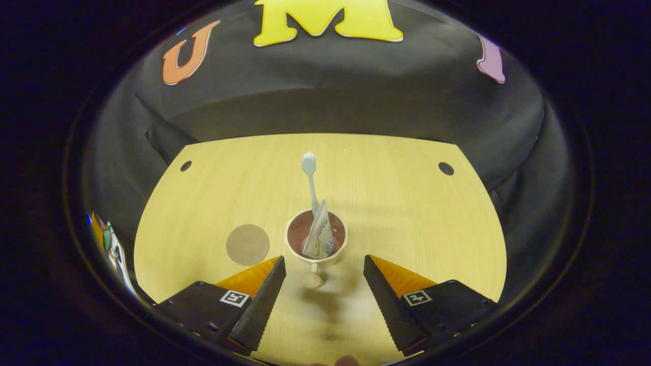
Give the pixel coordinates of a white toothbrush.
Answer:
[309,175]

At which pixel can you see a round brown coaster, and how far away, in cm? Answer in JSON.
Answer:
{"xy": [247, 244], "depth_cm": 26.1}

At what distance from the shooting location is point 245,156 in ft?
1.347

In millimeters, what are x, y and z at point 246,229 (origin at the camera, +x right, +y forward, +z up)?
(-155, 280, -92)

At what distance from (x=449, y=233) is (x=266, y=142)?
21.44 inches

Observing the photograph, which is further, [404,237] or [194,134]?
[194,134]

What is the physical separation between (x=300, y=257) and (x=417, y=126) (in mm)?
479

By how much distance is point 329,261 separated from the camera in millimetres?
180

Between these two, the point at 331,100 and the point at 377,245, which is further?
the point at 331,100

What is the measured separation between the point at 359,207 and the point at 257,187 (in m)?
0.225

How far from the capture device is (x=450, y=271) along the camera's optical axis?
0.679 feet

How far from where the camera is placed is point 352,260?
0.809 feet

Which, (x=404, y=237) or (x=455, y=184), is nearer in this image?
(x=404, y=237)

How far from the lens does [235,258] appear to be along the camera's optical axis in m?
0.242

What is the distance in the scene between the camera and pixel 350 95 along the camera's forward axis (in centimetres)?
34.3

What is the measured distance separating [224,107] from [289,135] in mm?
240

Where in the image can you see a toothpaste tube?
(320, 235)

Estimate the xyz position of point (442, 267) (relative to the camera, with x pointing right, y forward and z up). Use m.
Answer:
(0.220, 0.217, -0.172)

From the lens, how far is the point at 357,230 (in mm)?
281

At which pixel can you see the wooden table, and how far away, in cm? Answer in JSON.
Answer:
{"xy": [386, 183], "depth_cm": 34.4}

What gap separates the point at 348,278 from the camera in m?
0.226
